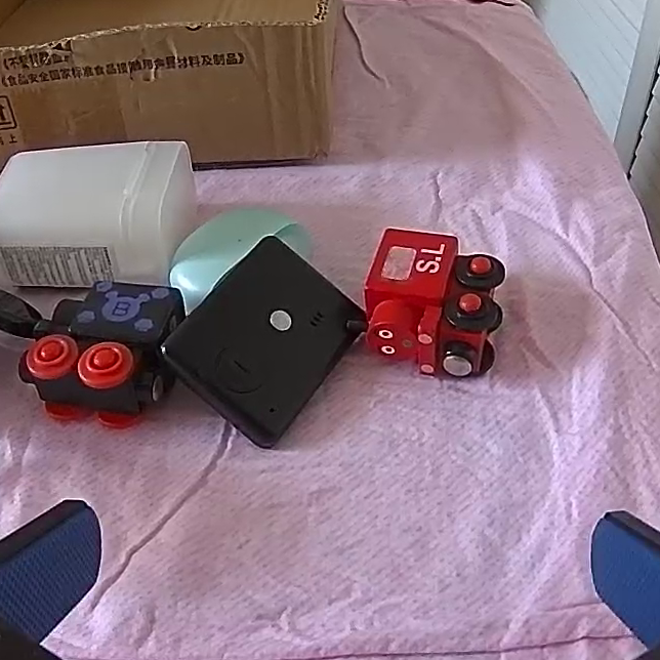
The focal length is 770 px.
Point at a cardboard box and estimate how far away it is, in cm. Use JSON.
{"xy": [149, 56], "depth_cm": 31.5}
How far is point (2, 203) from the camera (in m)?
0.29
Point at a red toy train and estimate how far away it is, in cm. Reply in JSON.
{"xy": [427, 296], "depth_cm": 26.8}
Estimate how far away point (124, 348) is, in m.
0.25
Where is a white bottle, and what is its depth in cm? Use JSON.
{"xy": [69, 218], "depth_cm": 28.6}
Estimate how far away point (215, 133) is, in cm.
34.6
